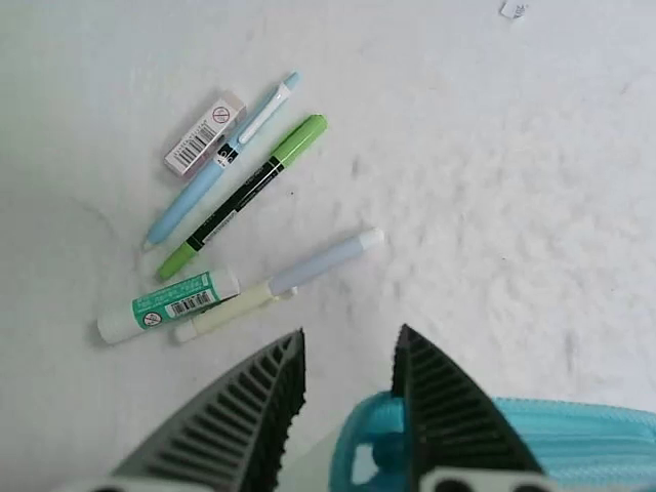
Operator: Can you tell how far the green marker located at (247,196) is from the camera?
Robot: Around 28.9 cm.
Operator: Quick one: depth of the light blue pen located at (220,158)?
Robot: Around 28.9 cm.
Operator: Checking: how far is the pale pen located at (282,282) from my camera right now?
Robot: Around 29.1 cm.
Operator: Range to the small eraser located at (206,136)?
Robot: Around 28.4 cm.
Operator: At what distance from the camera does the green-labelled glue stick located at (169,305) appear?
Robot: Around 27.1 cm.
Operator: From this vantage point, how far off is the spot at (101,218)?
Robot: Around 28.8 cm.
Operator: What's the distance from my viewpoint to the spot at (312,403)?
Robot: Around 29.2 cm.
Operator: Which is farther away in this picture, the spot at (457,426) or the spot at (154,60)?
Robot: The spot at (154,60).
